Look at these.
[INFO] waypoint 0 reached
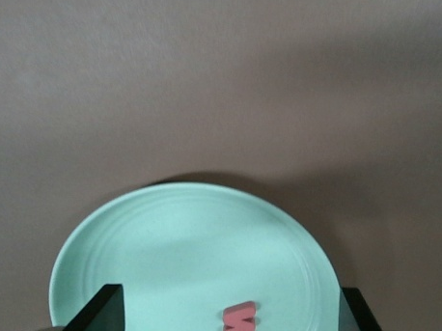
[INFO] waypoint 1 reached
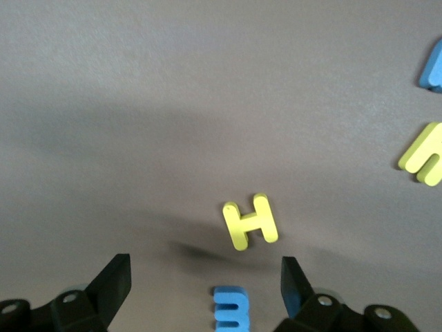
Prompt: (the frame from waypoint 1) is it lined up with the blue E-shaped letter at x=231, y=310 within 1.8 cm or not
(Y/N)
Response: N

